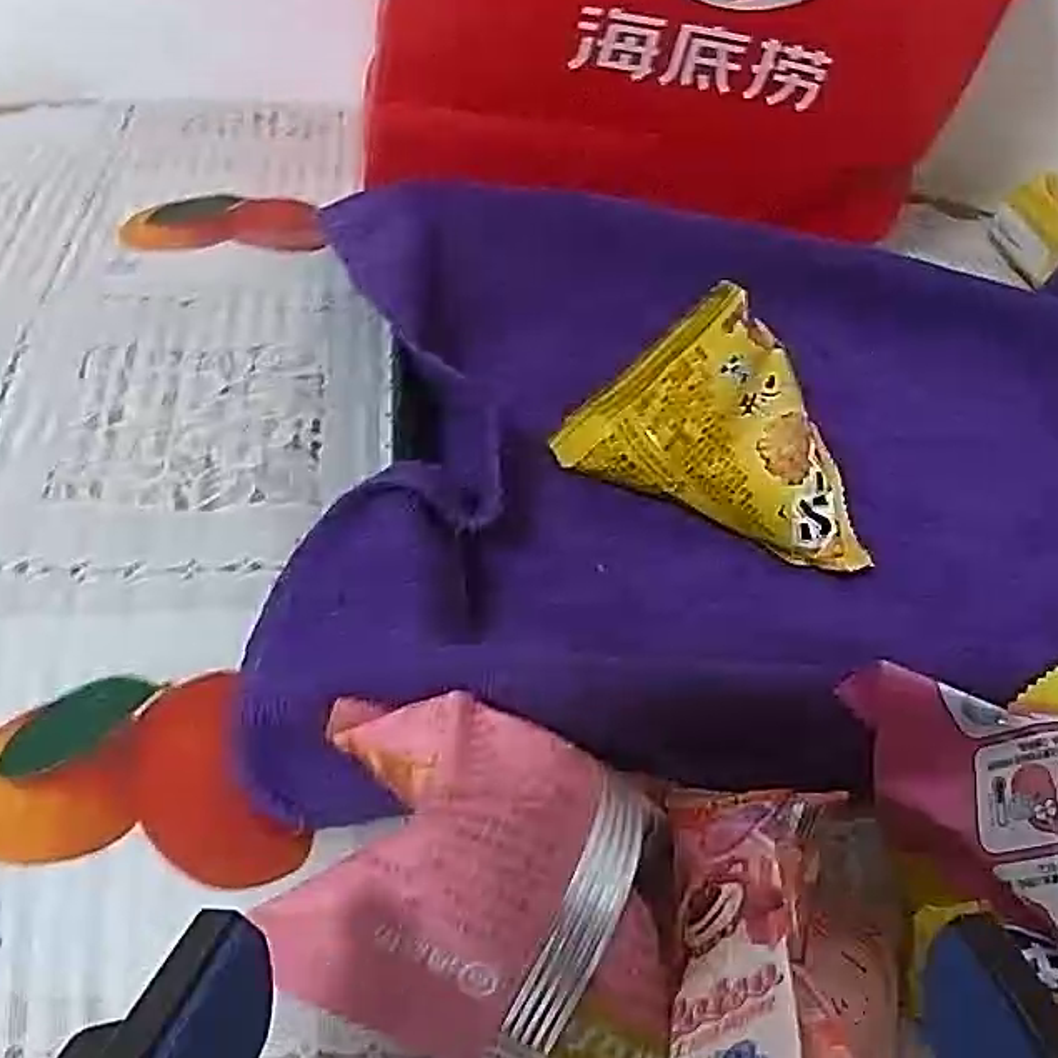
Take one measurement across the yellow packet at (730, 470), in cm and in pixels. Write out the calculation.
Actual span ≈ 7.5 cm
Edge pixels: (636, 359), (815, 569)
Span in the image = √((815 - 636)² + (569 - 359)²) = 276 px
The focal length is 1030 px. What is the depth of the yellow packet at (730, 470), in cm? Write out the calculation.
Distance = focal length · actual span / span in the image = 1030 · 7.5 / 276 = 28.0 cm
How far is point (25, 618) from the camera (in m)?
0.221
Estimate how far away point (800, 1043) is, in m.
0.136
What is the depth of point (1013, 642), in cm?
29.1
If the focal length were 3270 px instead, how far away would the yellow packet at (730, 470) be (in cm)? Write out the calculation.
Distance = focal length · actual span / span in the image = 3270 · 7.5 / 276 = 88.9 cm
